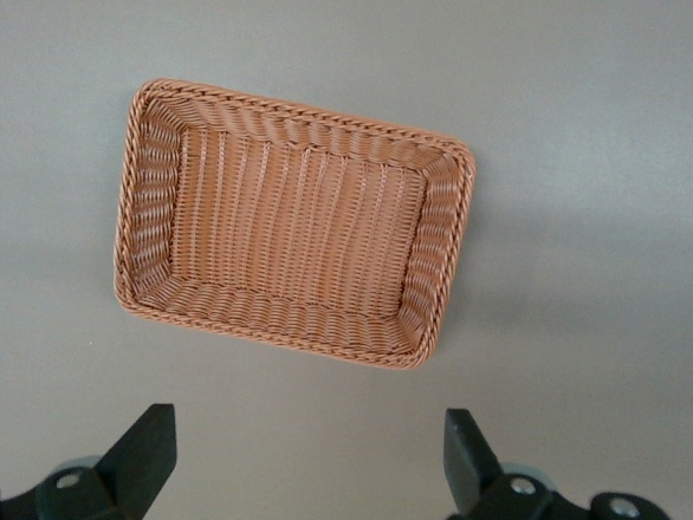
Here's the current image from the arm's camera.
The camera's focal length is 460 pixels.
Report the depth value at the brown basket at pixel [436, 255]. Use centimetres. 48.6 cm
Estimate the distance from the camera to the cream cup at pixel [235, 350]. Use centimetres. I don't see any cream cup in this image.
